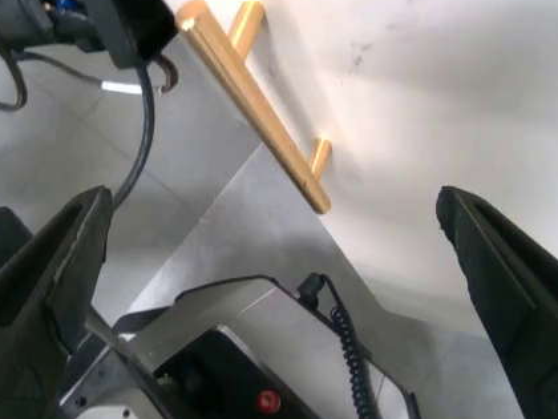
The image puts point (223, 194) at a depth of 95.7 cm.
The distance between the camera and point (496, 405) comes out to 66.2 cm.
Straight-line distance, point (384, 327) to point (210, 150): 46.4 cm.
Going straight from point (223, 194) to point (496, 405) covers 61.7 cm.
The camera is separated from point (140, 204) by 81.4 cm.
The estimated depth of point (210, 150) from the camera is 87.4 cm.
The distance between the camera and point (239, 233) comes out to 92.3 cm.
The distance of point (140, 204) from point (254, 178) is about 26.3 cm.
